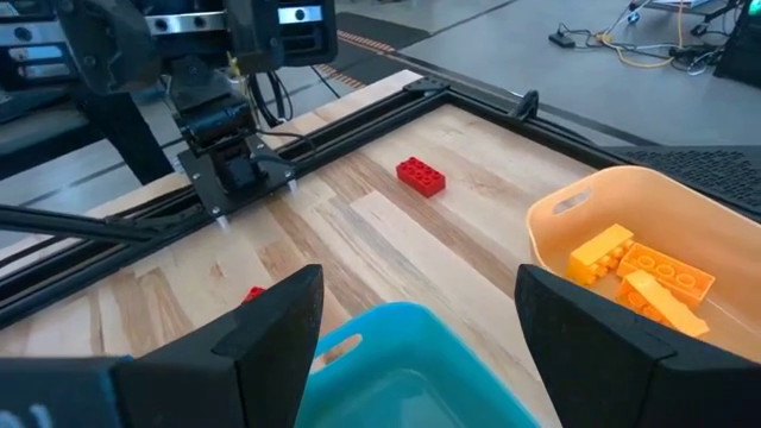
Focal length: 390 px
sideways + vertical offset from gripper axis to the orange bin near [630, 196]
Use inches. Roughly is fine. You'd move 9 inches to the right and 2 inches down.
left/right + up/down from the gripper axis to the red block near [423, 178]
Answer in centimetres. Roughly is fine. To line the gripper up with the red block near [423, 178] in its own frame, it should move 4 centimetres to the right and 7 centimetres down.
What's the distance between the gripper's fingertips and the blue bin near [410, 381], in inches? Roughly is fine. Close to 9 inches.
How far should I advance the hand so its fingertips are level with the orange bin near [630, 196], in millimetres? Approx. 257 millimetres.
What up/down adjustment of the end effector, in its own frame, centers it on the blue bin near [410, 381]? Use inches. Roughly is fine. The TCP, moving up or down in the gripper frame to center on the blue bin near [410, 381], needs to go 7 inches down.
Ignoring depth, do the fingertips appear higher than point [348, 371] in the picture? Yes.
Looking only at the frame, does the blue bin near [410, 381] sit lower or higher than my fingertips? The blue bin near [410, 381] is lower in the frame.
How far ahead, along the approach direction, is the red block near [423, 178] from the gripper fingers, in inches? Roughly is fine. About 15 inches.
